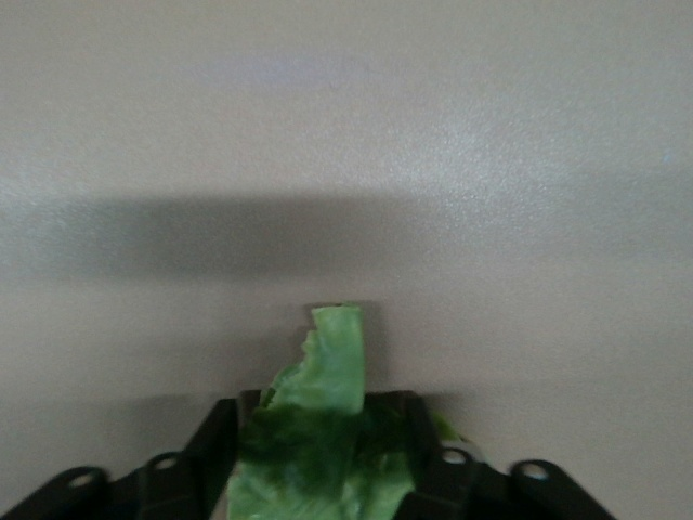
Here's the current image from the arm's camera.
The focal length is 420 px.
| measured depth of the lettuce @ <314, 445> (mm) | 130 |
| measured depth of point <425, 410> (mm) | 143 |
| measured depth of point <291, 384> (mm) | 132 |
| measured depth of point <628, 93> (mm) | 135 |
